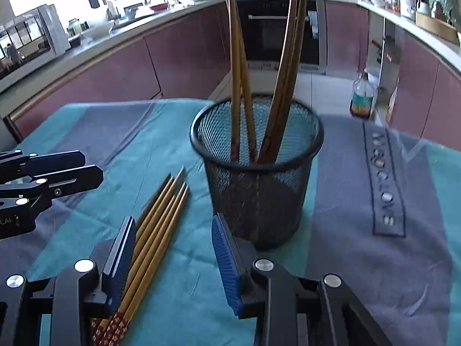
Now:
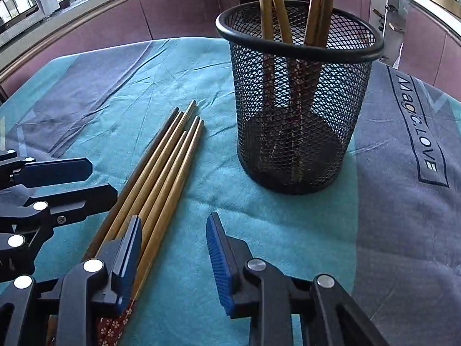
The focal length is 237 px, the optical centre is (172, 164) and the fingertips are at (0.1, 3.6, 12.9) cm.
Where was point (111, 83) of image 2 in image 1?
[117, 142]
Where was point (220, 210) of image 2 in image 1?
[195, 260]
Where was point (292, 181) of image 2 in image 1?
[252, 240]
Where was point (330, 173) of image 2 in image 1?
[286, 233]
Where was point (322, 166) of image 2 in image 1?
[279, 228]
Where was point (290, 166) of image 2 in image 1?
[250, 229]
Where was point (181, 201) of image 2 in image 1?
[167, 252]
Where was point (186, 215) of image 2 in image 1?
[170, 264]
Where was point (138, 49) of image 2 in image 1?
[141, 108]
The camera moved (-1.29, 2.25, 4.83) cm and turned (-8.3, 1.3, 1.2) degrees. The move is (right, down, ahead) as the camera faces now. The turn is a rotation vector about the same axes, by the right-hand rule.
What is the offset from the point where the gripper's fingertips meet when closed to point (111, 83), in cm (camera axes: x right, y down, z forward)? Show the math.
In image 1: (117, 142)
Lens distortion: too large to triangulate
Estimated depth ≈ 26.9 cm
Right of the camera ≈ -7.4 cm
Down from the camera ≈ -9.8 cm
Offset = (right, down, depth) − fingertips = (-7.4, -9.8, 26.9) − (0.1, 3.6, 12.9) = (-7.5, -13.4, 14.0) cm
Would closing now pinch that exact spot? no
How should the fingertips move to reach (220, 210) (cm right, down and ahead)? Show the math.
In image 1: (195, 260)
Lens distortion: small
Corrected for the turn = (195, 260) rotated by (8.3, -1.3, -1.2) degrees = (190, 221)
Disparity in x = 190 − 220 = -30 px
Pixels from centre = 190 − 172 = 18 px
Depth = (focal length × move right − pixels from centre × move ahead) ÷ disparity = (237 × (-1.29) − 18 × 4.83) ÷ (-30) = (-305.73 − 86.94) ÷ (-30) = -392.67 ÷ (-30) = 13.1 cm
Right of the camera = (x − centre x) × depth ÷ focal length = (220 − 172) × 13.1 ÷ 237 = 2.7 cm
Down from the camera = (y − centre y) × depth ÷ focal length = (210 − 164) × 13.1 ÷ 237 = 2.5 cm
Offset = (right, down, depth) − fingertips = (2.7, 2.5, 13.1) − (0.1, 3.6, 12.9) = (2.6, -1.1, 0.2) cm
Would closing now pinch that exact spot? maybe
